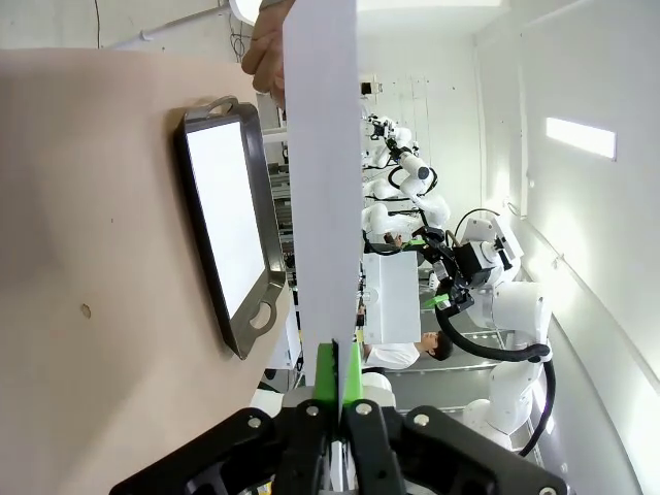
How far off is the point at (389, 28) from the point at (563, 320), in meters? 3.997 meters
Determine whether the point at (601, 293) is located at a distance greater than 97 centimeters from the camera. yes
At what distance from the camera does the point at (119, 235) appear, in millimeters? 342 millimeters
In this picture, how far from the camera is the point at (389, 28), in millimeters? 4207 millimeters
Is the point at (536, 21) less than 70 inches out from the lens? no
